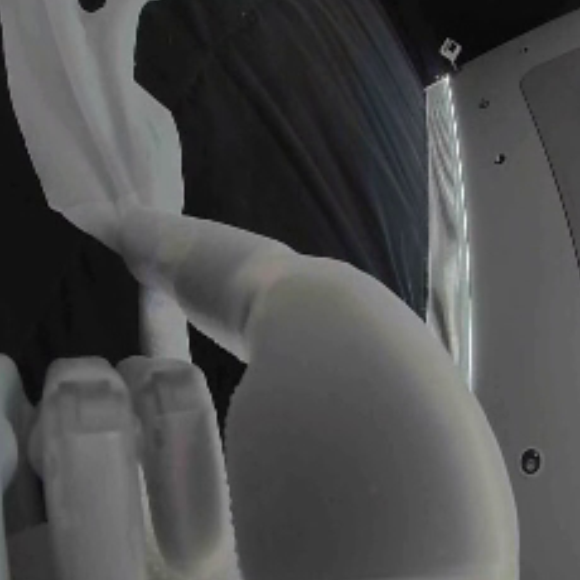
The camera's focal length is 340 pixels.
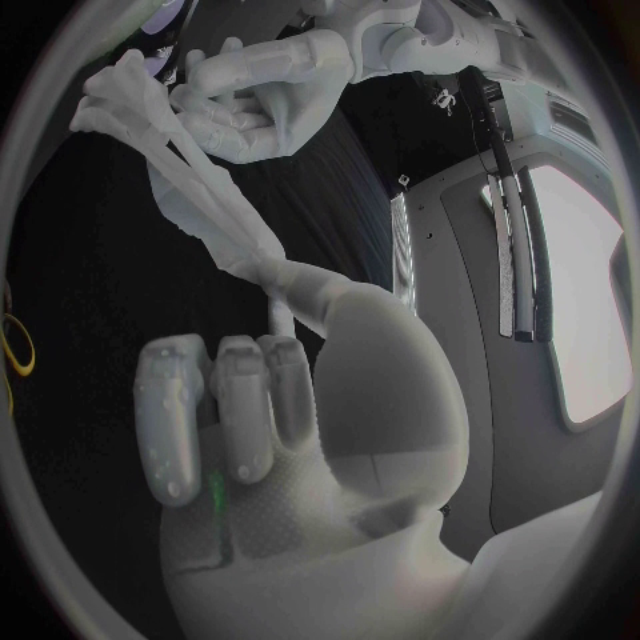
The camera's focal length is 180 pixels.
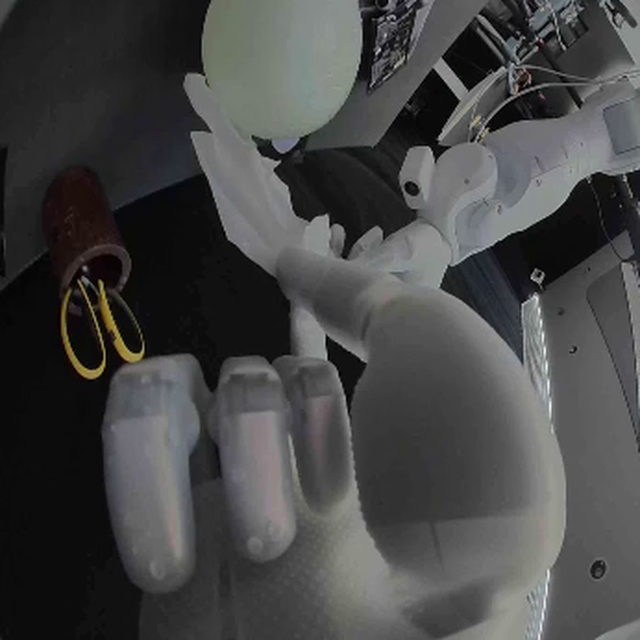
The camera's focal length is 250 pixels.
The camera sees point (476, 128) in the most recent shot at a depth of 1.52 m.
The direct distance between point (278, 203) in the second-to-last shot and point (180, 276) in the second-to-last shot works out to 0.53 m.
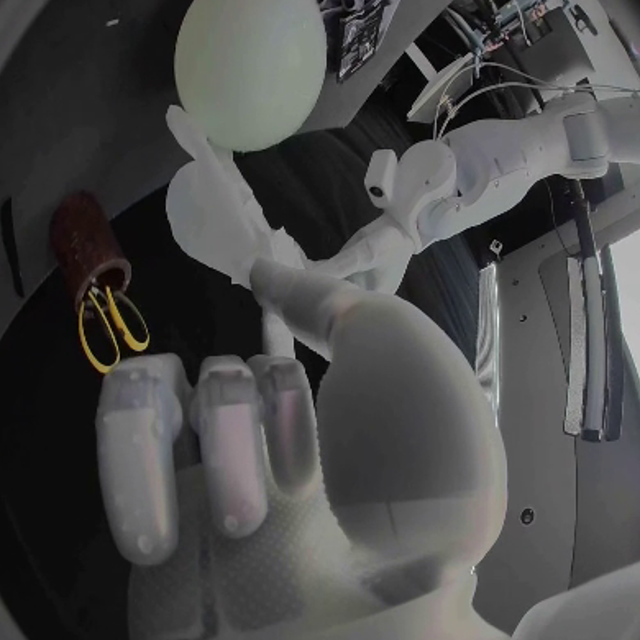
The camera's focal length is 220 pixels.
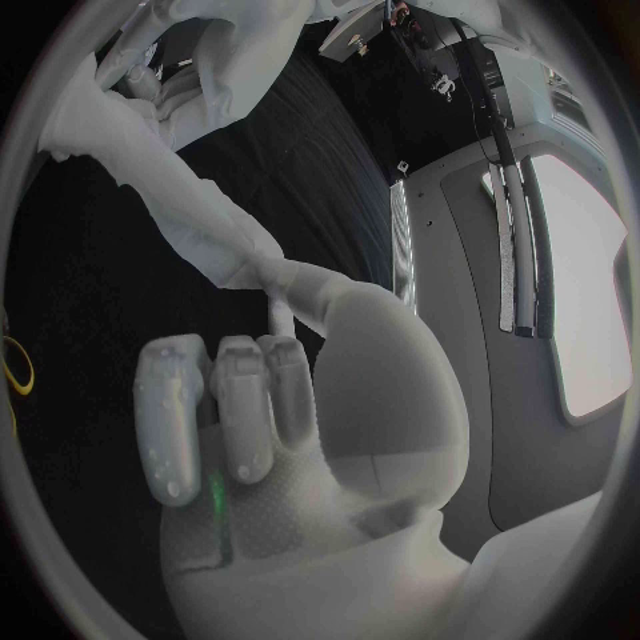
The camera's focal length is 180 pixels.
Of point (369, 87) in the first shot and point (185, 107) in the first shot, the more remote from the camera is point (369, 87) in the first shot.
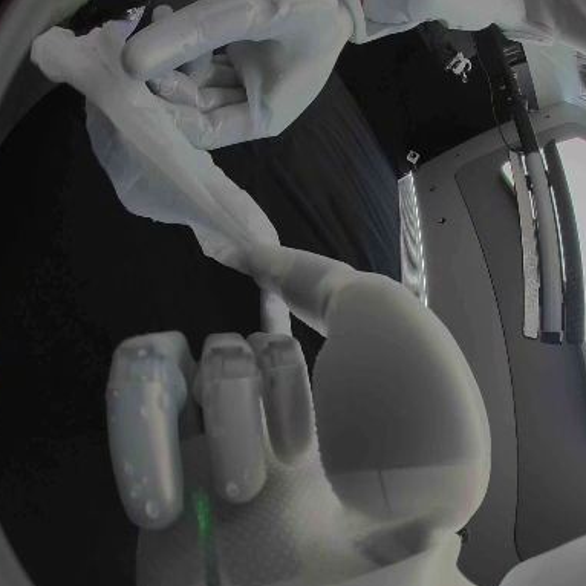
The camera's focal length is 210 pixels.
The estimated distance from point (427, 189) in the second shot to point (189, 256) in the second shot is 2.86 m.
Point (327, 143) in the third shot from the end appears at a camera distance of 1.12 m.
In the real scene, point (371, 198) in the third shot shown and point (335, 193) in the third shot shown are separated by 0.25 m, point to point.
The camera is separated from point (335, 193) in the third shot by 1.06 m.
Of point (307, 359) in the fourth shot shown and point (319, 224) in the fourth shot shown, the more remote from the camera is point (319, 224) in the fourth shot shown.
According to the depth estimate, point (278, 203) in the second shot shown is 0.77 m from the camera.
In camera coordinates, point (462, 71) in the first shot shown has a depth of 2.48 m.
